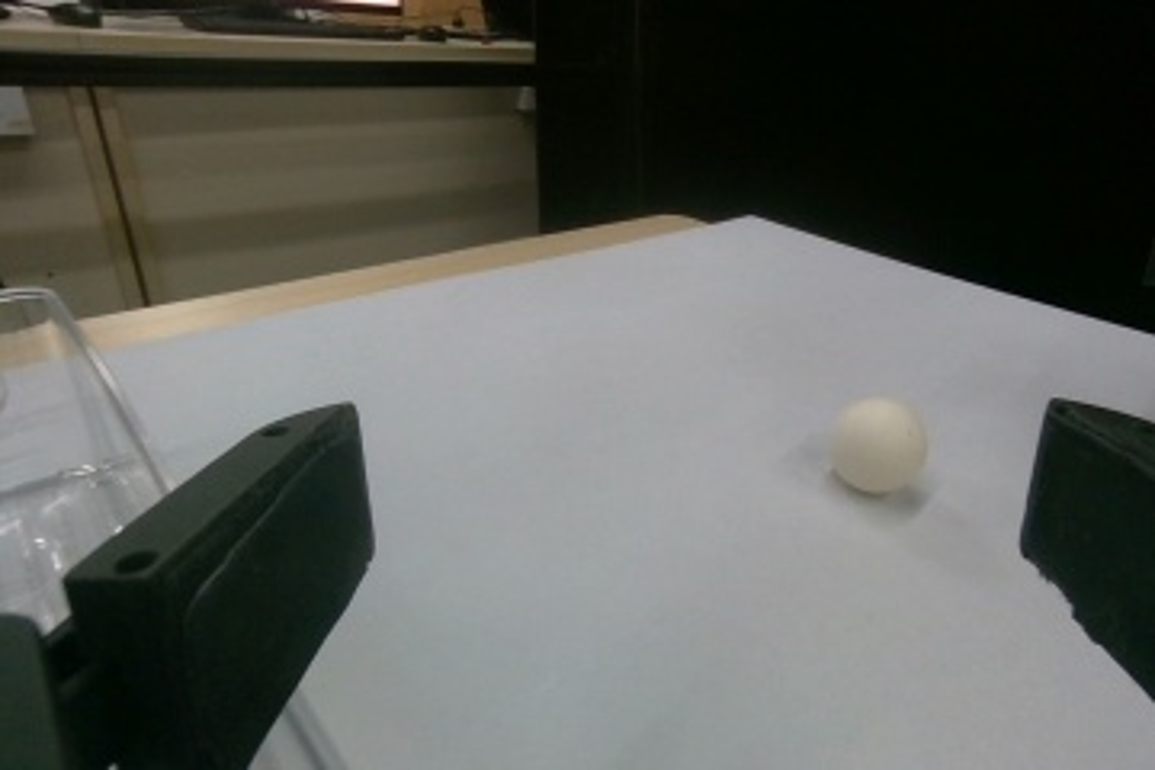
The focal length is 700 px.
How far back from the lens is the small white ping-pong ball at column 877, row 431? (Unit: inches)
11.0 in.
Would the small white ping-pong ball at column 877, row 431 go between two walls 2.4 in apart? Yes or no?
Yes
